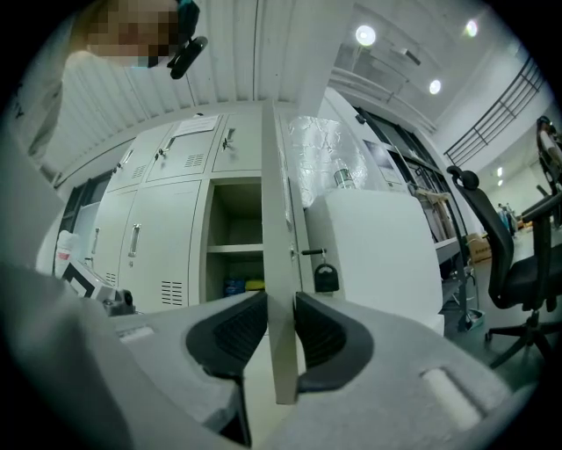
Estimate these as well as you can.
what depth is the spot at pixel 280,104 at
In mm, please. No need to be exact. Number only.
1252
Is the open locker door at 279,221 nearer the camera than the spot at pixel 382,235, or is it the reverse?
open locker door at 279,221
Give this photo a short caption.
Gripper holding a locker door
How far off is the open locker door at 279,221 from the spot at pixel 280,104 (mm)? No need to be exact. Number only.
1834
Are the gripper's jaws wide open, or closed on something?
Closed on a thin panel's edge
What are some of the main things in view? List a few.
Lockers, a padlock, an office chair, ceiling lights
